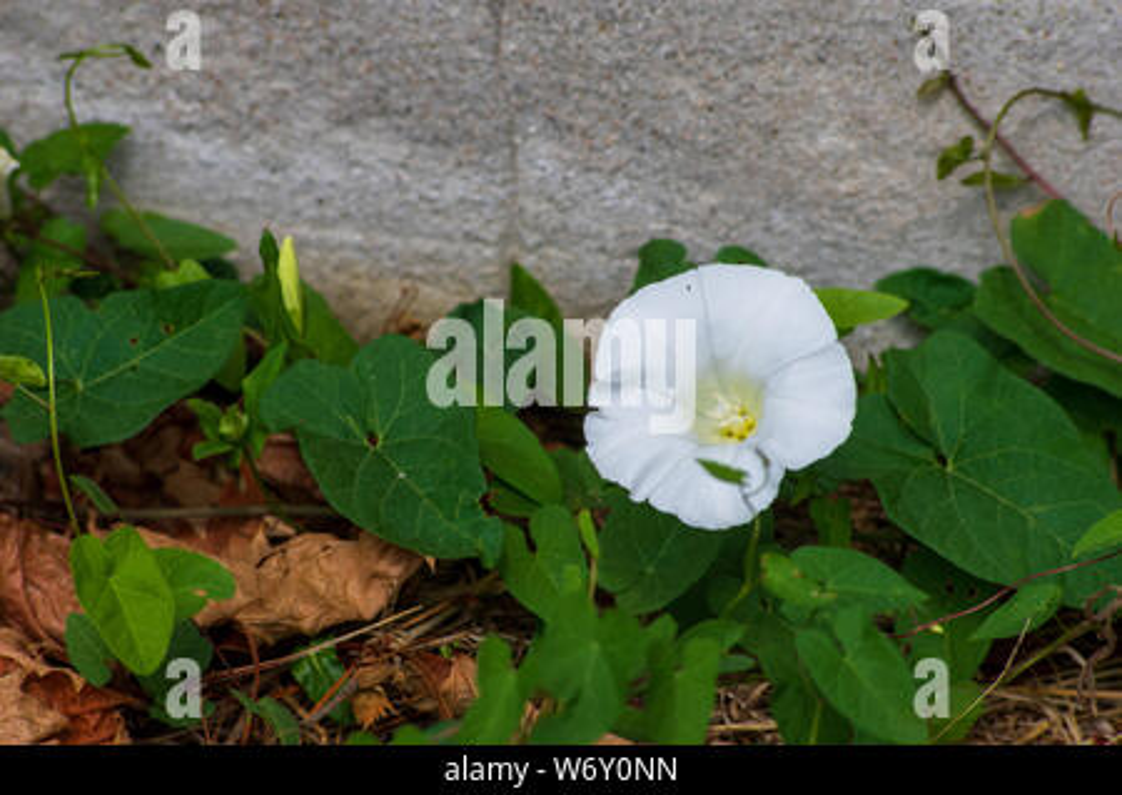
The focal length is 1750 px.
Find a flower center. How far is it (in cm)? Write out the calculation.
Position in the image: (726, 412)
Edges: (694, 432), (756, 395)
Size in the image = √((756 − 694)² + (432 − 395)²) = 72 px
Physical size ≈ 1.5 cm
Depth = focal length × physical size ÷ size in the image = 1750 × 1.5 ÷ 72 = 36.5 cm
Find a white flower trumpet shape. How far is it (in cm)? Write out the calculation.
Position in the image: (716, 392)
Edges: (602, 474), (824, 312)
Size in the image = √((824 − 602)² + (474 − 312)²) = 275 px
Physical size ≈ 5.6 cm
Depth = focal length × physical size ÷ size in the image = 1750 × 5.6 ÷ 275 = 35.6 cm
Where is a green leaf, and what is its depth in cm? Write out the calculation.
Position in the image: (390, 449)
Edges: (302, 362), (497, 556)
Size in the image = √((497 − 302)² + (556 − 362)²) = 275 px
Physical size ≈ 5.9 cm
Depth = focal length × physical size ÷ size in the image = 1750 × 5.9 ÷ 275 = 37.5 cm
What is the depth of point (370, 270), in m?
0.451
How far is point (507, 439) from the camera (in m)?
0.387
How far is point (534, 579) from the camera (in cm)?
37.0
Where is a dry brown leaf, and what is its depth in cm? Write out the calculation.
Position in the image: (297, 579)
Edges: (145, 539), (400, 584)
Size in the image = √((400 − 145)² + (584 − 539)²) = 259 px
Physical size ≈ 5.7 cm
Depth = focal length × physical size ÷ size in the image = 1750 × 5.7 ÷ 259 = 38.5 cm
